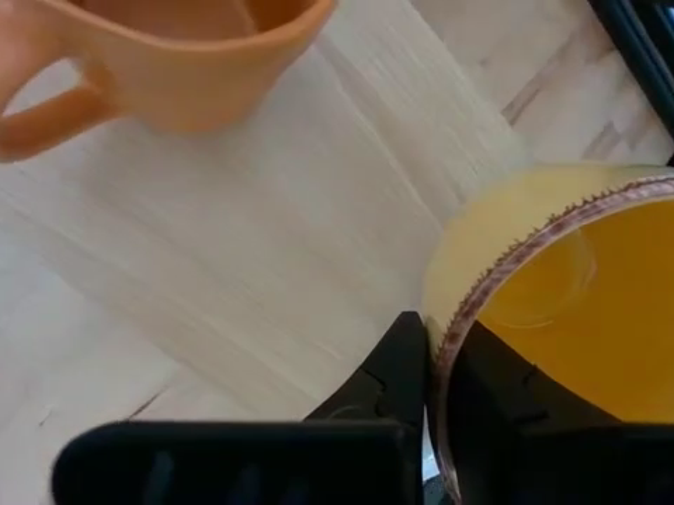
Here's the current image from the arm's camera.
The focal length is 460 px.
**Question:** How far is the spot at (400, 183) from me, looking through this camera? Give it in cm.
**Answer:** Close to 22.1 cm.

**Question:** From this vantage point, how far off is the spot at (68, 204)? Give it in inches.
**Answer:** The depth is 7.1 in.

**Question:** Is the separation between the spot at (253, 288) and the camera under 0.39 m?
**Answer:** Yes

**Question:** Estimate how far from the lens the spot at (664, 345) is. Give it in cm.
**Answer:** It's roughly 12.1 cm from the lens.

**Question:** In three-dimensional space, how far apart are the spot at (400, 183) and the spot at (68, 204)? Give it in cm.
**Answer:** Best guess: 13.9 cm.

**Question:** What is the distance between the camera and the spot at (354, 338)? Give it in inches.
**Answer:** That's 8.3 in.

